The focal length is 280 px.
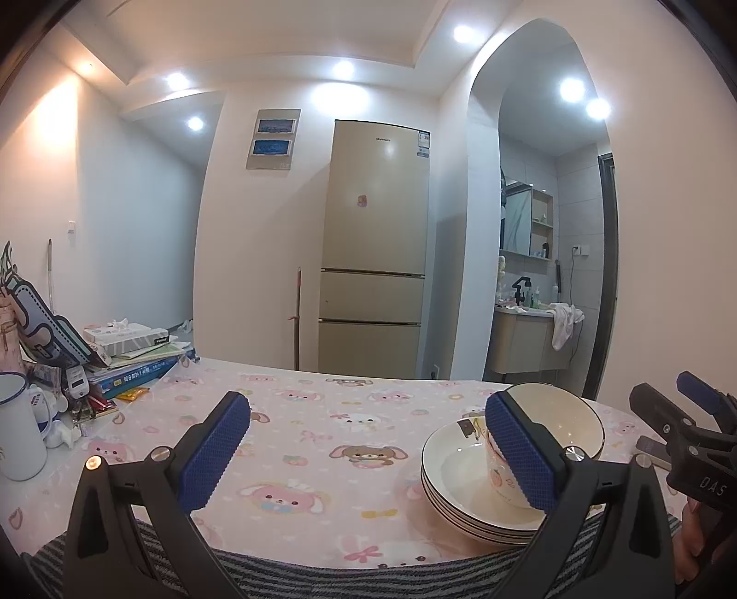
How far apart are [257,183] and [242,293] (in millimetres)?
758

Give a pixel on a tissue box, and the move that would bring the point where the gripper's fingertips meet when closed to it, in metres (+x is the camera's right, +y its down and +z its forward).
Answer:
(126, 337), offset (-0.490, 0.020, 0.287)

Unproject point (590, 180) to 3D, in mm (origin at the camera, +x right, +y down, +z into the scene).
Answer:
(1832, -1073, 1602)

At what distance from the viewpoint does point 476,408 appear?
477 mm

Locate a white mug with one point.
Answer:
(19,429)

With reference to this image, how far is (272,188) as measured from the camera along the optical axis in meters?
1.695

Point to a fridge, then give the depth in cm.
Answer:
[376,249], 135.7 cm

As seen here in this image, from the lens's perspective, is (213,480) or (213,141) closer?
(213,480)

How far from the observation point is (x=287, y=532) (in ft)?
0.605

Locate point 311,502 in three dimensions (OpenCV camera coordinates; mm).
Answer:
(-57, 191, 232)

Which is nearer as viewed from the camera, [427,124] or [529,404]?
[529,404]

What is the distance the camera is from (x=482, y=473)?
0.278 m

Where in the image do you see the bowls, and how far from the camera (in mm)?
(567, 415), 222 mm

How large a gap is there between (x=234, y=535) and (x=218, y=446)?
178 millimetres

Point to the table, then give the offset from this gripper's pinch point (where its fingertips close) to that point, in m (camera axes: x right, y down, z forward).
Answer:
[323,415], offset (-0.072, 0.132, 0.298)

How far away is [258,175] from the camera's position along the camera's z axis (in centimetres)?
166.8

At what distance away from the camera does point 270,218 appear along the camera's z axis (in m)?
1.718

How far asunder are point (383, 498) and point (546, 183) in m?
2.705

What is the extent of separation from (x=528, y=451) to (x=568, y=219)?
8.704 ft

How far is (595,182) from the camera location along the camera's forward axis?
155.6 centimetres

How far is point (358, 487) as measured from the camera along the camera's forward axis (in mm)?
264

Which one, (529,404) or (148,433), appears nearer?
(529,404)
